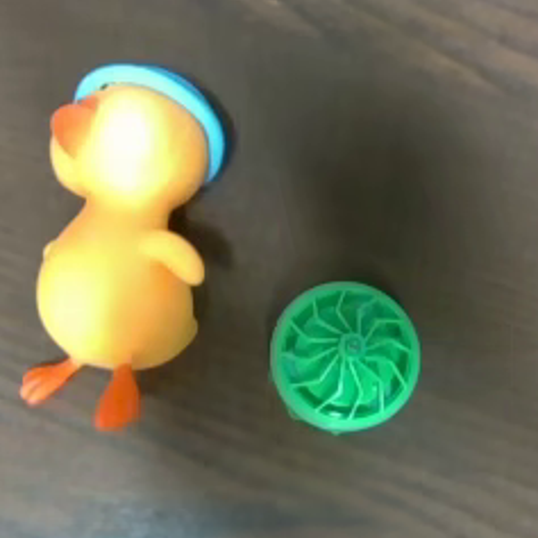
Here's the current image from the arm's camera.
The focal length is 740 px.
Determine the physical width of the green toy at (x=346, y=339).
1: 12 mm
2: 19 mm
3: 31 mm
4: 50 mm
4: 50 mm
Depth estimate for the duck at (x=137, y=141), please.
1: 1004 mm
2: 236 mm
3: 2069 mm
4: 487 mm
2: 236 mm
What's the depth to the green toy at (x=346, y=339)?
1: 249 mm
2: 490 mm
1: 249 mm
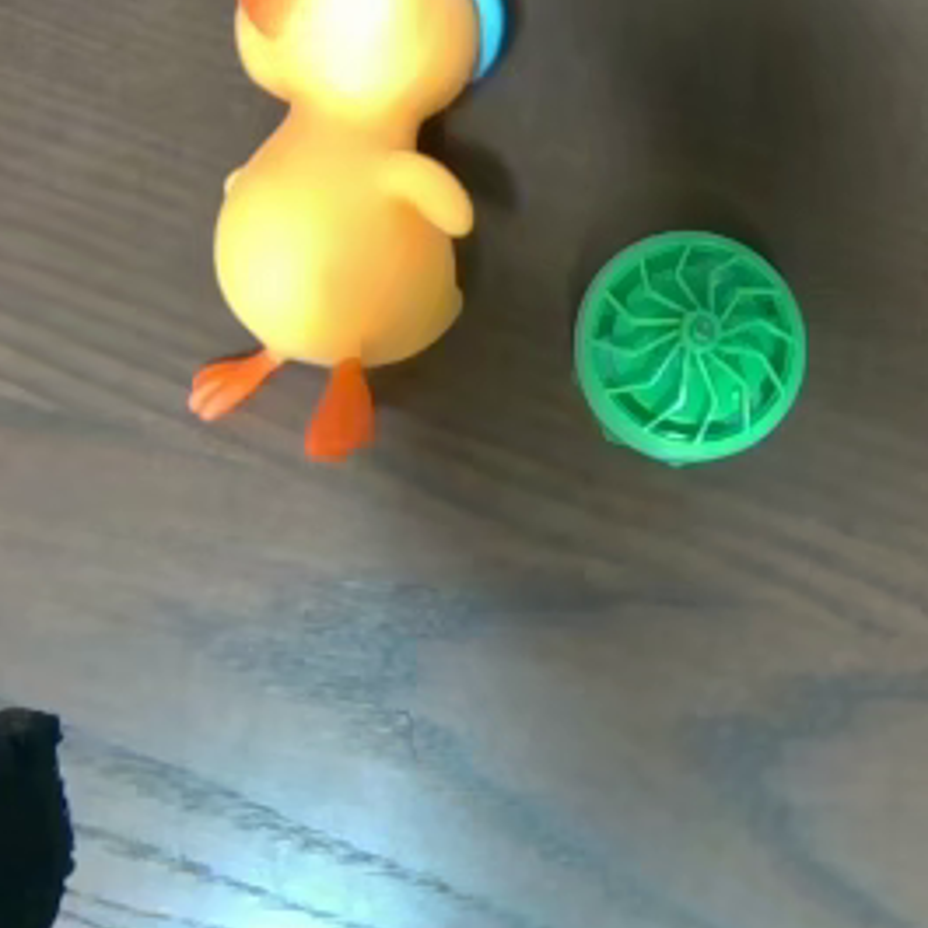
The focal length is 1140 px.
Depth estimate for the duck at (x=369, y=15), please.
1: 167 mm
2: 236 mm
2: 236 mm
What's the depth to the green toy at (x=691, y=320)?
1: 249 mm
2: 158 mm
3: 63 mm
4: 100 mm
1: 249 mm
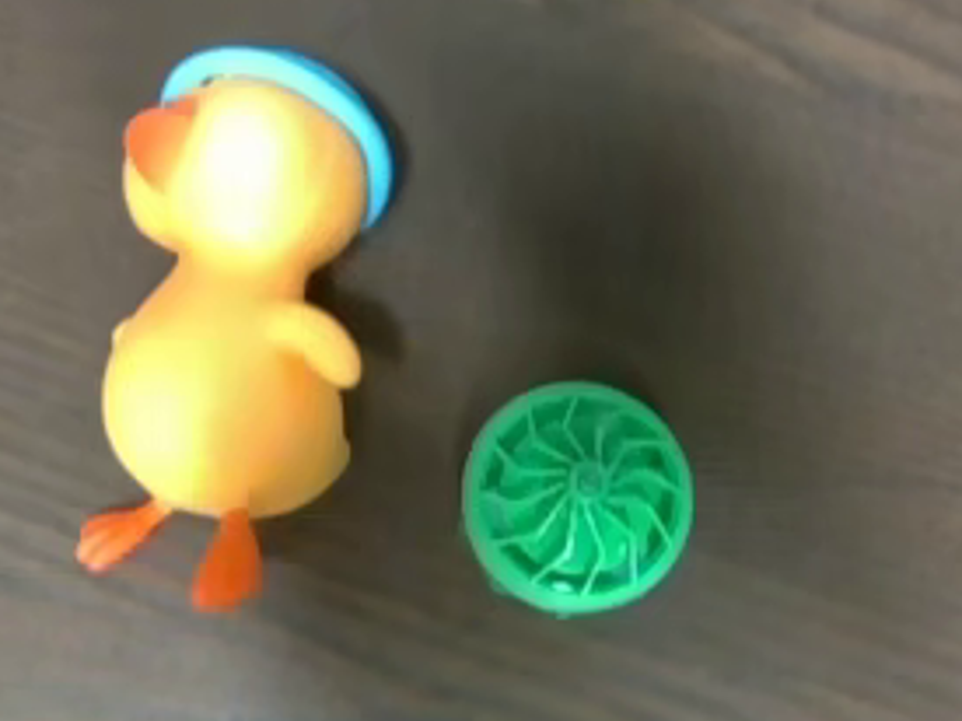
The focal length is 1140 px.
Depth estimate for the green toy at (x=578, y=467), please.
1: 493 mm
2: 1922 mm
3: 973 mm
4: 250 mm
4: 250 mm
What's the depth to the duck at (x=257, y=159)?
1: 61 mm
2: 236 mm
3: 96 mm
4: 150 mm
2: 236 mm
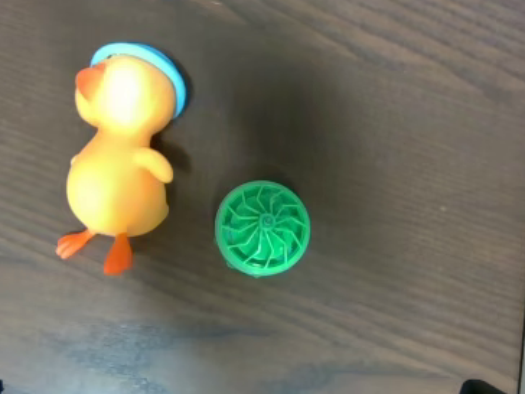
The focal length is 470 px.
Depth estimate for the duck at (x=130, y=91), please.
1: 950 mm
2: 474 mm
3: 1904 mm
4: 236 mm
4: 236 mm
What's the depth to the green toy at (x=263, y=217)?
1: 115 mm
2: 249 mm
3: 24 mm
4: 53 mm
2: 249 mm
